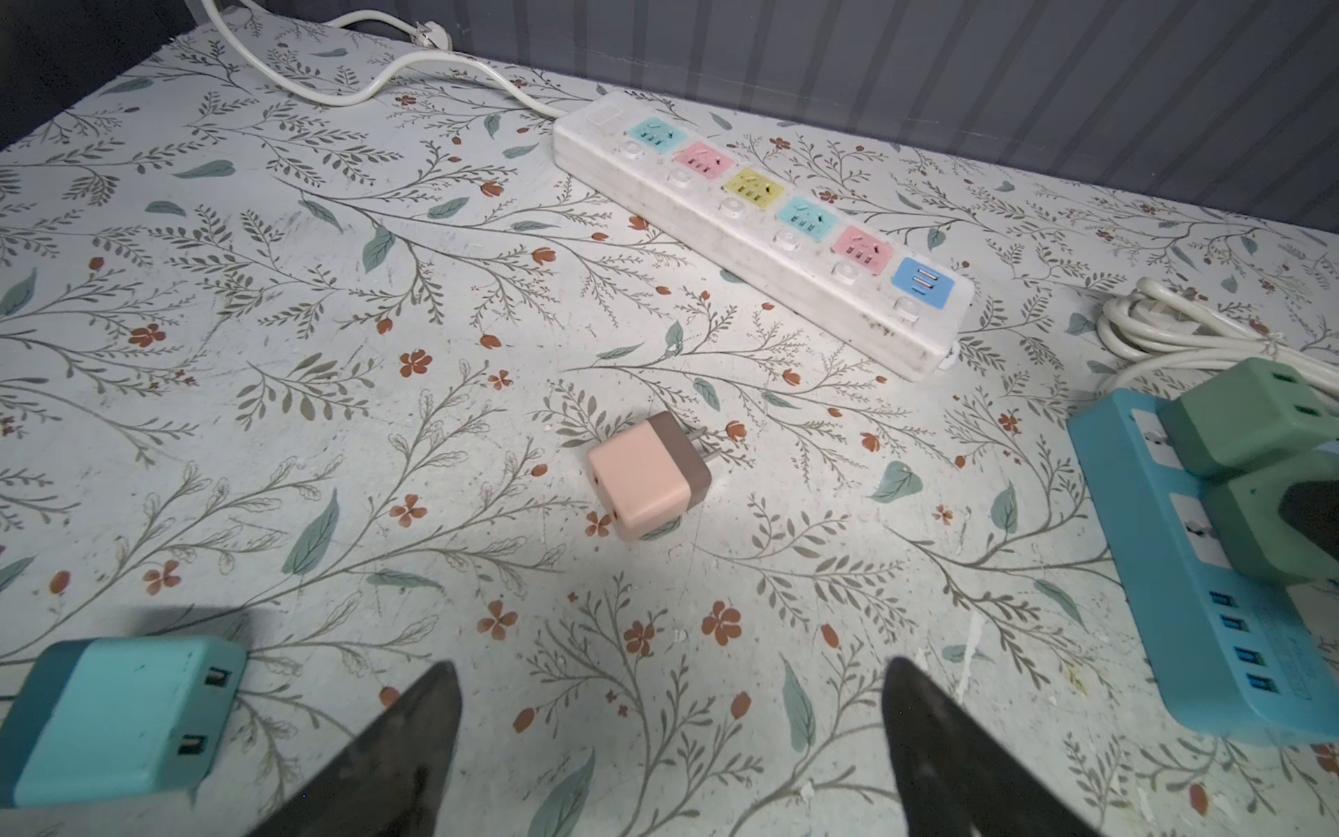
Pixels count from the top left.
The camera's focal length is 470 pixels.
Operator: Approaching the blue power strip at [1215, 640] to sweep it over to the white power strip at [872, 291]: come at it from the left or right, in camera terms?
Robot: Right.
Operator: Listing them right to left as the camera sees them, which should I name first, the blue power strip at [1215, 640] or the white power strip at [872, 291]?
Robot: The blue power strip.
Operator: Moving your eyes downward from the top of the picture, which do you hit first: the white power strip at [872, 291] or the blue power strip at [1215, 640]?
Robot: The white power strip.
